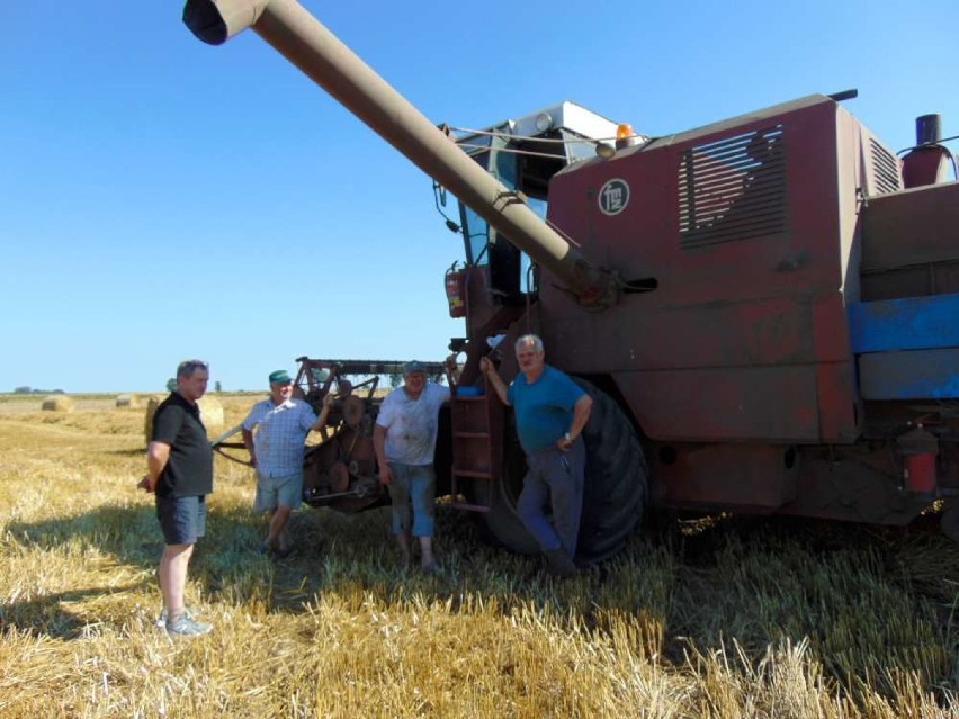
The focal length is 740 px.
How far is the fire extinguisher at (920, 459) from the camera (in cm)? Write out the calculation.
Opposite edges: (917, 423), (928, 494)
Physical size: about 33.6 cm
Apparent size = sqrt((928 - 917)^2 + (494 - 423)^2) = 72 px
Distance from the camera = focal length * physical size / apparent size = 740 * 33.6 / 72 = 345.3 cm
